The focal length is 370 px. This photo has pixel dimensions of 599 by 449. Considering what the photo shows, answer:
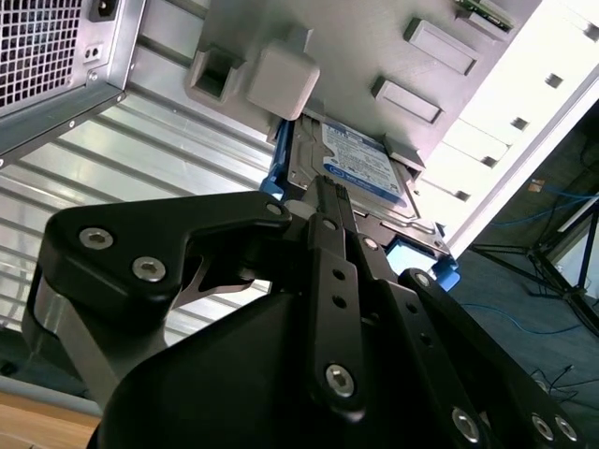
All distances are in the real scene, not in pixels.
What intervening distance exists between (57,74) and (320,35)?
7.23 inches

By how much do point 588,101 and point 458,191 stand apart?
12.4cm

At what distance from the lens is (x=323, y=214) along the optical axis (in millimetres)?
125

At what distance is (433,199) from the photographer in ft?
1.187

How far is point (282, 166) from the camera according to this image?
0.657 ft

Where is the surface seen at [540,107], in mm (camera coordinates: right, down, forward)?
(206, -98, 311)

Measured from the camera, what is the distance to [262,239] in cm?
11.0

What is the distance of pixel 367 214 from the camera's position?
0.194 metres

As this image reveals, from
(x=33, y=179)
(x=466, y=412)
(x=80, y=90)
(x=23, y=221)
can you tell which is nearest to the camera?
(x=466, y=412)

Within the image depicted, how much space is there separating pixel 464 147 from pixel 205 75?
23.1cm

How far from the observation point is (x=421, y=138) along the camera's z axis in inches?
12.61

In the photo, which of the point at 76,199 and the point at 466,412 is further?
the point at 76,199

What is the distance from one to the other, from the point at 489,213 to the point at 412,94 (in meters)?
0.154

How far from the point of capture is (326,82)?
0.298 meters

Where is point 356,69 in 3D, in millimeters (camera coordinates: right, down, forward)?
(46, -121, 292)

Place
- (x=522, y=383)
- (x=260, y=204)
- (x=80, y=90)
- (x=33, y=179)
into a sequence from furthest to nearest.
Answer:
(x=33, y=179), (x=80, y=90), (x=260, y=204), (x=522, y=383)

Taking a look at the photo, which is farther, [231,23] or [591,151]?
[591,151]

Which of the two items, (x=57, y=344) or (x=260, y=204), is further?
(x=260, y=204)

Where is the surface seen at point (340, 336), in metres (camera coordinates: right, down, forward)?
(0.008, 0.023, 0.074)

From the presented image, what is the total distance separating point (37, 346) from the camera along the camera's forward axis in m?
0.083

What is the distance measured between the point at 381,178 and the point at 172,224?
0.180 meters

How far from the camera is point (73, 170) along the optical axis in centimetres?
35.5
